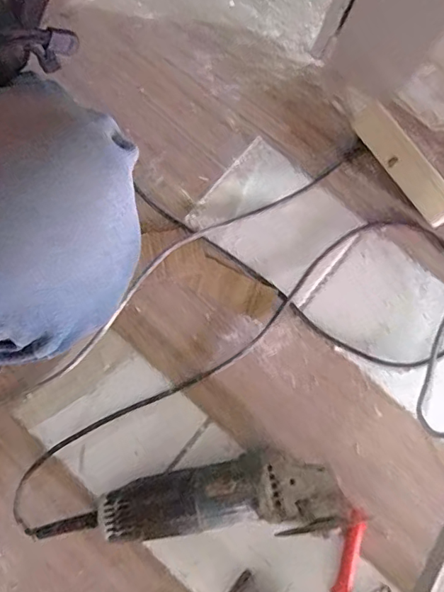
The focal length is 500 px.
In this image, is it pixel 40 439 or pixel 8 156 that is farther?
pixel 40 439

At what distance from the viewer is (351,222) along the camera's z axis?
0.633m

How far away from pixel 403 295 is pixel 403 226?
8.6 centimetres

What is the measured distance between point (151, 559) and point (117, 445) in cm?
12.4

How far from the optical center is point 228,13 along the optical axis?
65.6cm

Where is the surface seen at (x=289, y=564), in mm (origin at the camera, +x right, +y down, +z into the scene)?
(72, 287, 571)

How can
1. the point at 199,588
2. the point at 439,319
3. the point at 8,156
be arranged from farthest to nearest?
the point at 439,319, the point at 199,588, the point at 8,156

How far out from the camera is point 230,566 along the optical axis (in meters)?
0.567

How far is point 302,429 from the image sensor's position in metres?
0.595

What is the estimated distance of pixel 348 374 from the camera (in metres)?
0.607

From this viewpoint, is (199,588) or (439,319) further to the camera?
(439,319)

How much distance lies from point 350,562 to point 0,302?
492mm

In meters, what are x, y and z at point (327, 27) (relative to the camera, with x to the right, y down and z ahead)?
(0.123, -0.314, 0.576)

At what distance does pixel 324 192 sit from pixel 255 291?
155mm

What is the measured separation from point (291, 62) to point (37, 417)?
54.8 centimetres

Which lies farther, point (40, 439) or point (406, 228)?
point (406, 228)

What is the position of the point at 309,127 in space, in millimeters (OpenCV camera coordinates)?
(113, -218, 645)

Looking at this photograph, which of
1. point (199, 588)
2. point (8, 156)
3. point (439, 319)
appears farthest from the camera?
point (439, 319)

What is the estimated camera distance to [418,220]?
2.071 ft

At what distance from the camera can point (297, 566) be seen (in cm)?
57.1

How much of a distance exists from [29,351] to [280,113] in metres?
0.510

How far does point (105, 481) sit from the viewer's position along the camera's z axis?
56.5 cm

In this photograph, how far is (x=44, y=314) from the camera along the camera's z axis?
0.227 m
